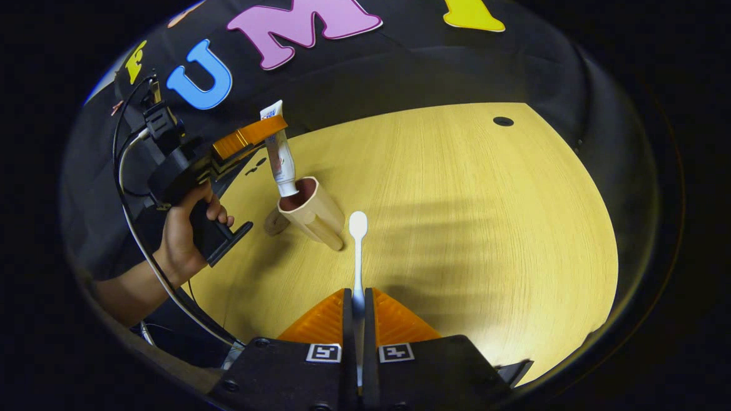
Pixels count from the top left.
> From the camera's point of view, is the beige cup near (310, 210) or the round brown coaster near (275, 223) farther away?
round brown coaster
> Camera-to-wooden desktop near (467, 211) range in centimetres? Roughly is fine. Number only.
28
> Relative to the surface at (413, 214), how far back does the surface at (258, 88) sit in centimetres? Roughly is fine. Number only.
15
> Estimate how far from the lens the toothpaste tube near (280, 155) is. (Unit: centimetres) Roughly is fine. Number only.
26
> Depth of the surface at (430, 70) from the viewer in centimetres? Roughly is fine. Number only.
39
